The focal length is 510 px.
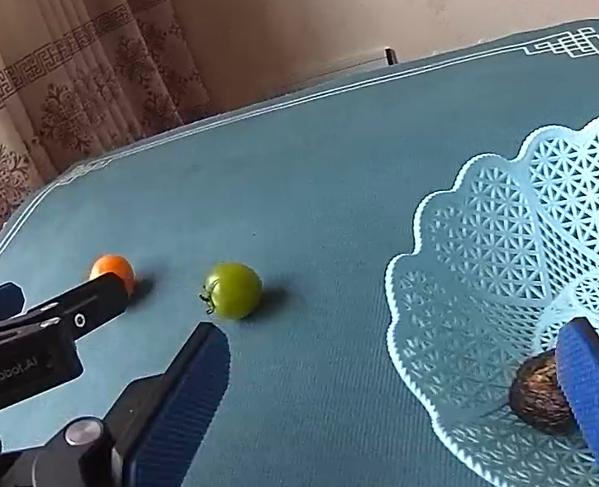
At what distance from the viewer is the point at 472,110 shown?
1.345ft

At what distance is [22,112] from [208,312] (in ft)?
2.364

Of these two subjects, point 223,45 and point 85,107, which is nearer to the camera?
point 85,107

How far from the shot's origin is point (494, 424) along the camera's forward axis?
16.5cm

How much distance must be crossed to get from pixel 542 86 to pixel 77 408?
449 mm

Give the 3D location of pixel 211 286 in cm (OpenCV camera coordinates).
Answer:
(-5.3, 2.6, 30.5)

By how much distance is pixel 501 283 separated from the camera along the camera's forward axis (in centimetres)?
22.7

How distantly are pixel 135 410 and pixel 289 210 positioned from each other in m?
0.317

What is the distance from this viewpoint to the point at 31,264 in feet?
1.639

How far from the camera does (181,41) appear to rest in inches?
56.16

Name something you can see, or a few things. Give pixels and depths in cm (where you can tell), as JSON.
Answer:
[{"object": "tomato", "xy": [233, 288], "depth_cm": 30.3}, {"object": "orange fruit", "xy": [116, 267]}, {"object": "light blue lattice basket", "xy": [572, 216], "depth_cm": 23.6}]

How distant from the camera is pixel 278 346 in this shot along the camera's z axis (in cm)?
29.0

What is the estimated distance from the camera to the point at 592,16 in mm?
1223

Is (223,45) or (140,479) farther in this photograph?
(223,45)

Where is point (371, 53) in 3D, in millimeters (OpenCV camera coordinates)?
(205, -569, 1440)

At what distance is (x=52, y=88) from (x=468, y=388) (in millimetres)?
903

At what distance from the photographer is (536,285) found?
22.8 cm

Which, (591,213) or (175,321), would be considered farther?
(175,321)
